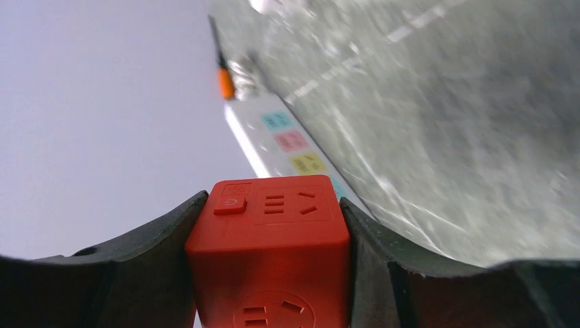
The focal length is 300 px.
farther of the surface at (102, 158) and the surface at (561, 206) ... surface at (102, 158)
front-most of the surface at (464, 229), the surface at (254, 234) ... surface at (254, 234)
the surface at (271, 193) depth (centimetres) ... 13.2
